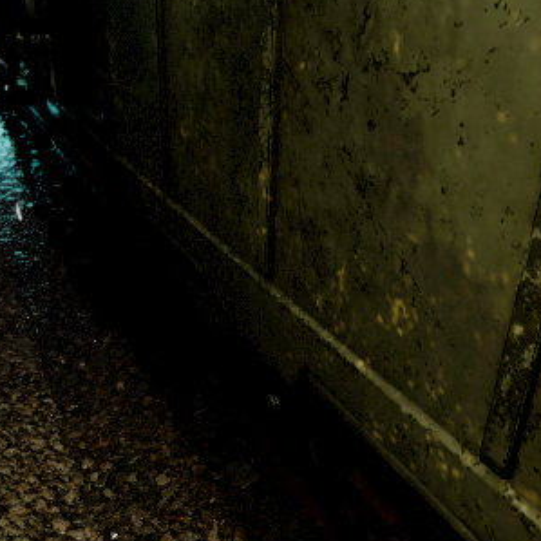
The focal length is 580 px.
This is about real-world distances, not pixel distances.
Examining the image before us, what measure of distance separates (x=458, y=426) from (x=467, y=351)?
0.80 feet

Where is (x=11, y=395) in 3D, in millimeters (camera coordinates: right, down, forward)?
(-1997, 968, 4615)

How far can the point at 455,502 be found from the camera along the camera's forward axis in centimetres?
171

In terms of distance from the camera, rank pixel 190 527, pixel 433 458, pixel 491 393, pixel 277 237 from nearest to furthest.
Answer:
pixel 491 393, pixel 433 458, pixel 277 237, pixel 190 527

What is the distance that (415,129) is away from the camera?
63.9 inches

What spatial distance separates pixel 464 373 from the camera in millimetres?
1622

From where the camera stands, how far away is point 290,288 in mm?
2458

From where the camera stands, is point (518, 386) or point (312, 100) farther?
point (312, 100)

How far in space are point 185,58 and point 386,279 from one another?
183 centimetres

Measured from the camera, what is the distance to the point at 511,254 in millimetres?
1403

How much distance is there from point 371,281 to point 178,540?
228cm

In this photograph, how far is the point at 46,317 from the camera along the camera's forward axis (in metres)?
5.75

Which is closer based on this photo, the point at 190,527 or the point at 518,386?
the point at 518,386

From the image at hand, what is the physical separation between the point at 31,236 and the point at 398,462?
6587mm

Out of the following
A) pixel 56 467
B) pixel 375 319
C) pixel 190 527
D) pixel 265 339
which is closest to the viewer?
pixel 375 319

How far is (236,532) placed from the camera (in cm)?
339

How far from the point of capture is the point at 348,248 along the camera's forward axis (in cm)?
202

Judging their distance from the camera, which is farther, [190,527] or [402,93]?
[190,527]

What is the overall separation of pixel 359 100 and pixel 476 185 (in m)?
0.55

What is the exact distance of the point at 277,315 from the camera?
8.36ft

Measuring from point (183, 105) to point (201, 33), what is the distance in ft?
1.56

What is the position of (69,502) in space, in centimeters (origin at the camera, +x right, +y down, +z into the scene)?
(-125, 145, 371)

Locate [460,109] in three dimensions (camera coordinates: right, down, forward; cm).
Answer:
(49, -42, 146)
